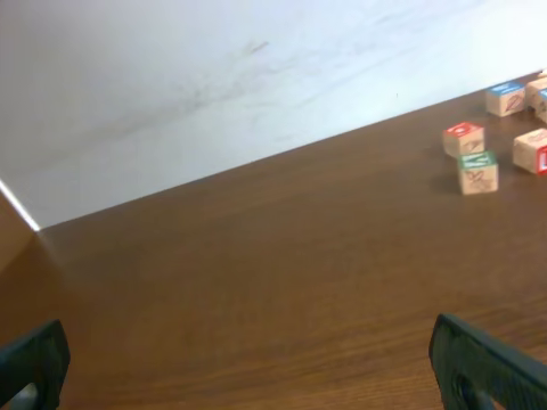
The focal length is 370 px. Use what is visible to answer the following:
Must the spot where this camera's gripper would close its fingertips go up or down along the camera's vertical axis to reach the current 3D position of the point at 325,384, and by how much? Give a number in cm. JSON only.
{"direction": "down", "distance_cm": 9.3}

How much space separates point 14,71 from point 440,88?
67.3 centimetres

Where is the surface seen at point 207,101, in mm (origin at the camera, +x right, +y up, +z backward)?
(-106, 166, -590)

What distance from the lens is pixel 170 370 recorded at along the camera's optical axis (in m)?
0.313

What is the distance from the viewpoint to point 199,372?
30.1 centimetres

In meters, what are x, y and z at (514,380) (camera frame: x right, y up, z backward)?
(0.043, -0.032, -0.068)

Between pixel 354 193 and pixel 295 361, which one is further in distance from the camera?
pixel 354 193

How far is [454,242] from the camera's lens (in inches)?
13.23

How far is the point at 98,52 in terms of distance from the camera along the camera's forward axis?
55.1 centimetres

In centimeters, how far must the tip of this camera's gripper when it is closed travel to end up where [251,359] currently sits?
22.3

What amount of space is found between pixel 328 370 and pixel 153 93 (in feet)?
1.612

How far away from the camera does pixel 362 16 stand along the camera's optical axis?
1.737 feet

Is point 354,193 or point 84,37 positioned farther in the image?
point 84,37

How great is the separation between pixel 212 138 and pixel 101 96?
0.626 feet

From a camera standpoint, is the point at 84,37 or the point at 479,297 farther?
the point at 84,37

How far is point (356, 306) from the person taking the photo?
0.310 meters

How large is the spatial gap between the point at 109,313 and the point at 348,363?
0.277 m

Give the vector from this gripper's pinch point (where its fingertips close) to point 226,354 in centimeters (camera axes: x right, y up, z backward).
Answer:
(-3.4, -9.3, -21.5)

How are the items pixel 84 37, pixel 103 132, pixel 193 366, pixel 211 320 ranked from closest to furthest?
pixel 193 366
pixel 211 320
pixel 84 37
pixel 103 132

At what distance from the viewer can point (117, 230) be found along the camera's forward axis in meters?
0.586

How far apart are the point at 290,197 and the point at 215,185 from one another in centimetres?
16.4

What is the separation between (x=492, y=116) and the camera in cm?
49.9

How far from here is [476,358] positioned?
78mm

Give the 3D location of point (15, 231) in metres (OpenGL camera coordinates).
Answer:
(-0.490, -0.051, -0.669)

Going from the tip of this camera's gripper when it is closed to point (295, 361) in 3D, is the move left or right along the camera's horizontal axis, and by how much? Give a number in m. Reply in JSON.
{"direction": "right", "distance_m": 0.023}

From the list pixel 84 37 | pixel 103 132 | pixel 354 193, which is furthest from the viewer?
pixel 103 132

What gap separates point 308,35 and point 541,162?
1.113ft
